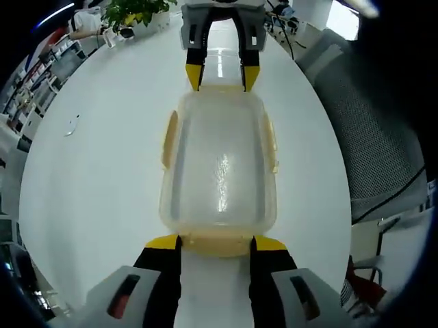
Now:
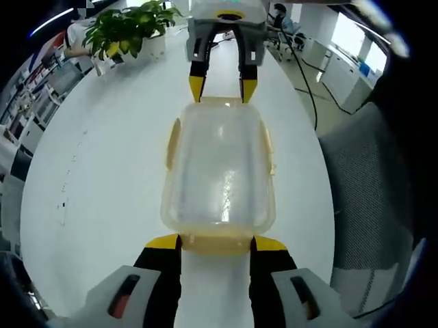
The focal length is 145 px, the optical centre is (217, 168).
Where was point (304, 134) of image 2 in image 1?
[280, 55]
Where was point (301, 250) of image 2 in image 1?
[293, 106]
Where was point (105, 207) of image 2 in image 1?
[123, 95]
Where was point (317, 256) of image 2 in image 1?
[313, 117]
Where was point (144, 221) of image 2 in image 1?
[157, 89]
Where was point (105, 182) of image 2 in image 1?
[125, 83]
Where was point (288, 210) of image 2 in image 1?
[272, 81]
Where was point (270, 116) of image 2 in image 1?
hidden
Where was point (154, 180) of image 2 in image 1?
[169, 71]
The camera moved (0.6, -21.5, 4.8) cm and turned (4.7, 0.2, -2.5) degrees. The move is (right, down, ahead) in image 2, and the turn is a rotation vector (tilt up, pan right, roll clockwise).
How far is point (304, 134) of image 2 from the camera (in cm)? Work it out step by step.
Match in image 1: (280, 55)
Lens distortion: too large to triangulate
Depth ≈ 26.7 cm
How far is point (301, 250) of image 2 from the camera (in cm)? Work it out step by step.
Match in image 1: (293, 106)
Lens distortion: too large to triangulate
Depth ≈ 17.4 cm
